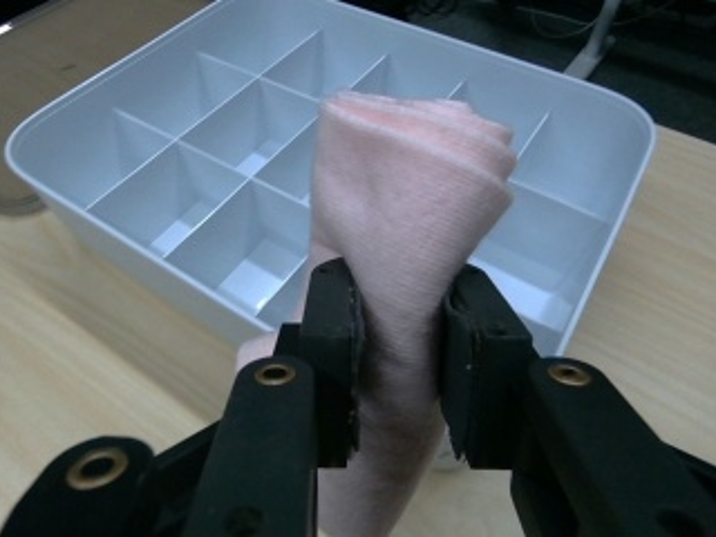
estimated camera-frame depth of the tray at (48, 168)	29cm
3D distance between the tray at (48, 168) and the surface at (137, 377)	14cm
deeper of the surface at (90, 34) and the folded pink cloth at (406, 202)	the surface at (90, 34)
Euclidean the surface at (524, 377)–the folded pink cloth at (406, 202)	3cm
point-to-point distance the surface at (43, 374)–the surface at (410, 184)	27cm
